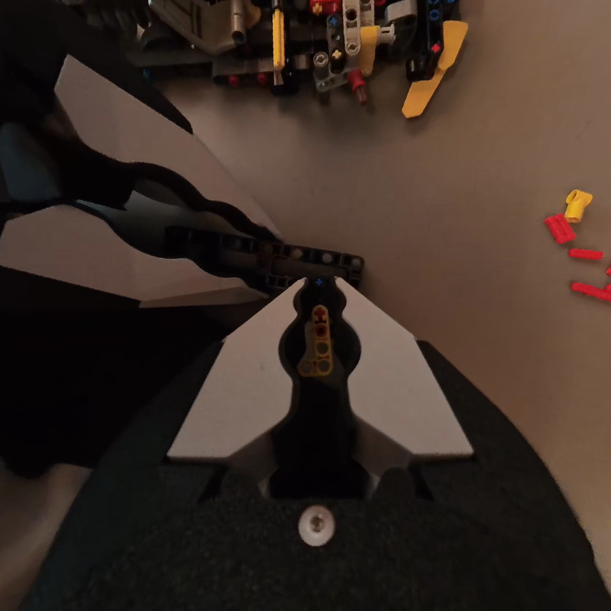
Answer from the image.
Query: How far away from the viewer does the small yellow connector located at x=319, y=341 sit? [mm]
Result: 141 millimeters.
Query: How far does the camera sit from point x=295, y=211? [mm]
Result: About 175 millimeters.
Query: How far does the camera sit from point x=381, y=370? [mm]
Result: Somewhere near 83 millimeters.
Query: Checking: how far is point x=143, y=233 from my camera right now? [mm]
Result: 182 millimeters or so.
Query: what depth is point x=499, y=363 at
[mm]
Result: Roughly 159 millimeters.
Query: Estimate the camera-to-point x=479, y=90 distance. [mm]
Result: Its depth is about 168 millimeters.
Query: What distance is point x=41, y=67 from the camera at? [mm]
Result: Point x=41, y=67 sits about 99 millimeters away.
